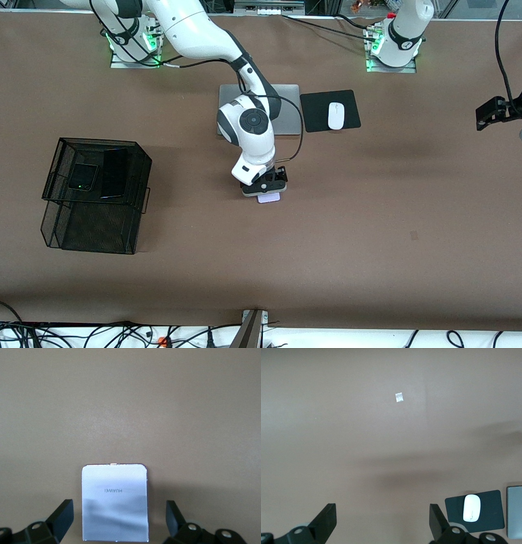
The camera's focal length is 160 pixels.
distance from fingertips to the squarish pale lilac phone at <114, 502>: 1.5 cm
